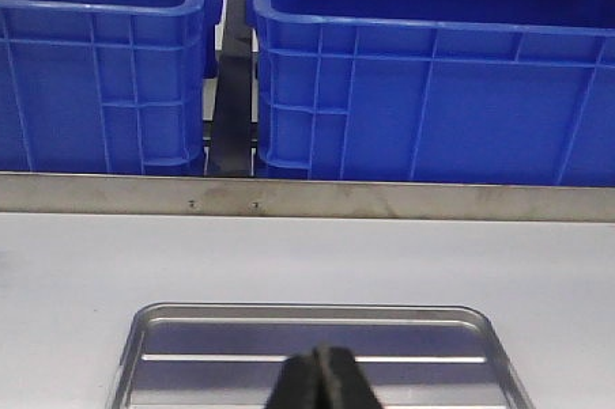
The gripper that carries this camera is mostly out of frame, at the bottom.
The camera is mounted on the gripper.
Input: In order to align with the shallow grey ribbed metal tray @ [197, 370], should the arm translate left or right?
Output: The shallow grey ribbed metal tray @ [197, 370] is positioned to the gripper's left.
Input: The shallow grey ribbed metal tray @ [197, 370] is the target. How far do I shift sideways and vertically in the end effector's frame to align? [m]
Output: To center the shallow grey ribbed metal tray @ [197, 370] on the tool axis, the gripper moves 0.071 meters to the left and 0.155 meters down.
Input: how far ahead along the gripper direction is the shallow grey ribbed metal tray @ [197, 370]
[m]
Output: Measured along the approach axis, the fingertips are short of the shallow grey ribbed metal tray @ [197, 370] by 0.248 meters.
